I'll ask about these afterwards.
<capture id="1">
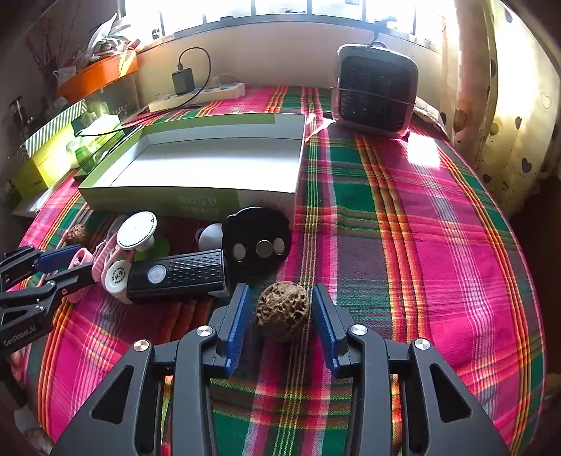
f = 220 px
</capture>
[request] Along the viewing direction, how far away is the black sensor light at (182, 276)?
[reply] 0.11 metres
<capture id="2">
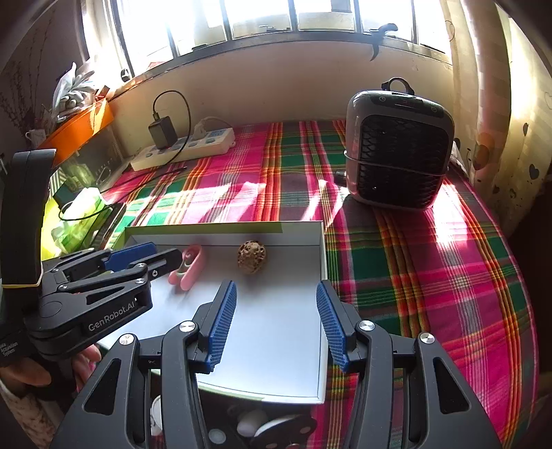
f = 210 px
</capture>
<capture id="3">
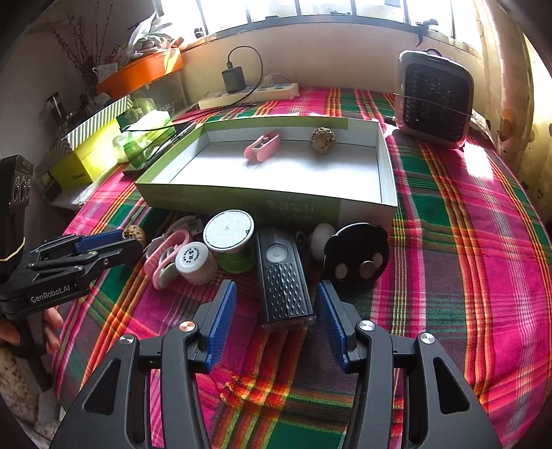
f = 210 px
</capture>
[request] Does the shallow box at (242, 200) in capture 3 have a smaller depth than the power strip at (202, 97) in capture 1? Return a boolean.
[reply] true
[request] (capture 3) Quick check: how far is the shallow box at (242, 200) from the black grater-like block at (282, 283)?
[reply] 0.07 metres
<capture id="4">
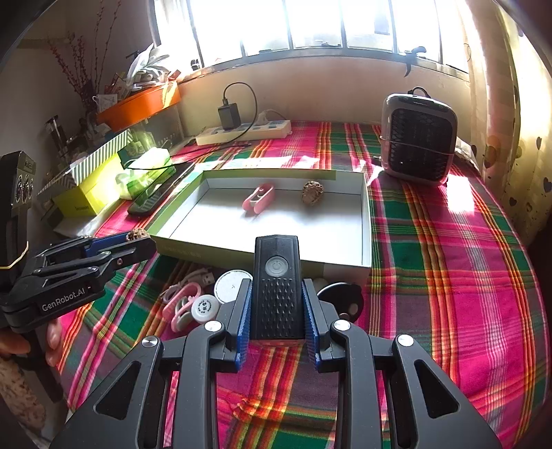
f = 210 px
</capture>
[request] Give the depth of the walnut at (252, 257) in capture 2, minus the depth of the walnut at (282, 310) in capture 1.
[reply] 0.08 metres
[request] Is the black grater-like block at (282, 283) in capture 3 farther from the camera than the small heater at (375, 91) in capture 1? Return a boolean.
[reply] false
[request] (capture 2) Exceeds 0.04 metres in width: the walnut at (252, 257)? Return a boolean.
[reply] false
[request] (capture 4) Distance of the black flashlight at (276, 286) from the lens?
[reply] 0.11 metres
